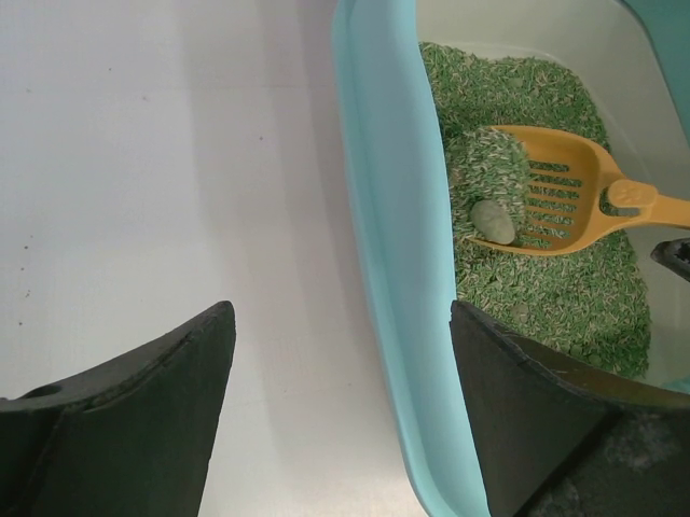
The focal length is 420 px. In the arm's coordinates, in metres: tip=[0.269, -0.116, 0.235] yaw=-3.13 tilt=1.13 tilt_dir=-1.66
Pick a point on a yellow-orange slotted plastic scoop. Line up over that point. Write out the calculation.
Yellow-orange slotted plastic scoop: pixel (564, 210)
Spot straight below the gripper: (294, 343)
Error right in the image ≈ 0.196 m
Error up in the image ≈ 0.095 m
Image right, in the arm's axes = (cos(yaw), sin(yaw)) = (cos(-3.13), sin(-3.13)) = (-1.000, -0.012)
Image up, in the arm's axes = (-sin(yaw), cos(yaw)) = (0.012, -1.000)
Move = error right · image right + error up · image up = 0.196 · (-1.000, -0.012) + 0.095 · (0.012, -1.000) = (-0.195, -0.097) m
Target = tip + move = (0.269, -0.116) + (-0.195, -0.097) = (0.074, -0.213) m
Distance to move = √((-0.195)² + (-0.097)²) = 0.218 m
Already lined up (within 0.02 m)? 0.218 ≥ 0.02, so no
